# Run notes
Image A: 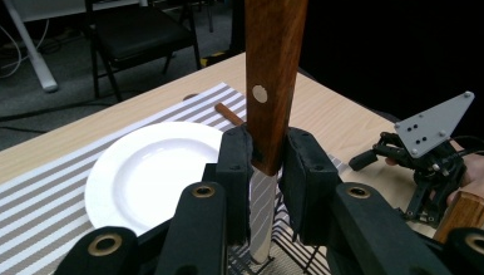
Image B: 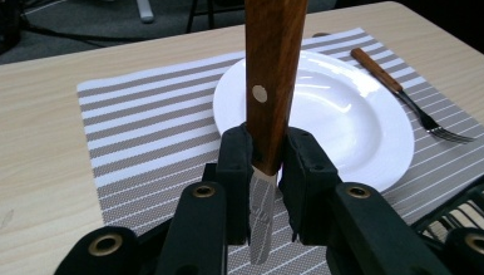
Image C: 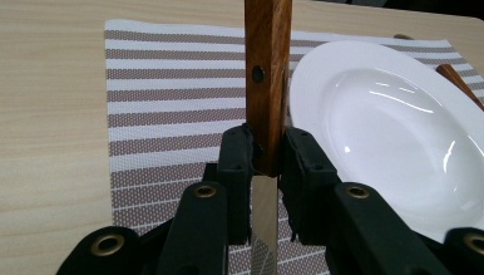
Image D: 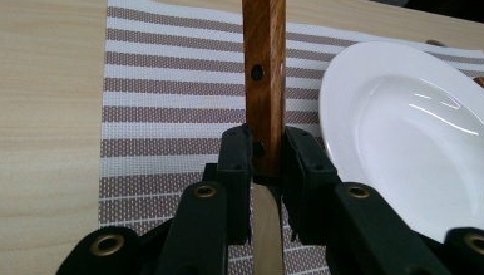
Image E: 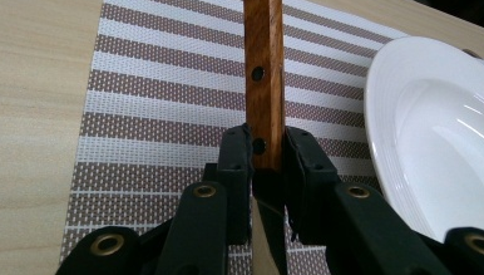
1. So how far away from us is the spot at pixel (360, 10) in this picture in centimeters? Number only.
25.3
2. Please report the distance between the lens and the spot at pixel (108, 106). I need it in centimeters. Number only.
12.1
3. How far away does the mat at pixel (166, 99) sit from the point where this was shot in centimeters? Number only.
13.4
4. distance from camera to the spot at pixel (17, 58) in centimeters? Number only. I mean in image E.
11.6
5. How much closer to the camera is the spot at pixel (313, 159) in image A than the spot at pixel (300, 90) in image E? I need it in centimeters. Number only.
9.2
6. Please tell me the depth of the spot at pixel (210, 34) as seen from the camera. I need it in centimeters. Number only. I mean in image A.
214.2
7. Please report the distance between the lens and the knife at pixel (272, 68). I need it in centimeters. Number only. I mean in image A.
7.7
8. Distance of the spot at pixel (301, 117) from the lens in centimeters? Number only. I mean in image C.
19.3
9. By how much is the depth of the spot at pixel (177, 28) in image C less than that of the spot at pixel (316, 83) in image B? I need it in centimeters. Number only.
7.7
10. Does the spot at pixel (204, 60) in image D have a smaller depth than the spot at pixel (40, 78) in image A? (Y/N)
Y.
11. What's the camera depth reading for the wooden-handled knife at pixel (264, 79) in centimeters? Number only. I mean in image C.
8.9
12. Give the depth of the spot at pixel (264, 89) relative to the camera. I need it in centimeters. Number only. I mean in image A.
8.3
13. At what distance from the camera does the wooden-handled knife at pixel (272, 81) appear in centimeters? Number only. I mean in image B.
8.0
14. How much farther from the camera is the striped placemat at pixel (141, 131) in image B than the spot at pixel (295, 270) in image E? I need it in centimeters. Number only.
17.2
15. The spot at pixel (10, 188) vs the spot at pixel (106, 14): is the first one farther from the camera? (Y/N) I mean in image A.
N.
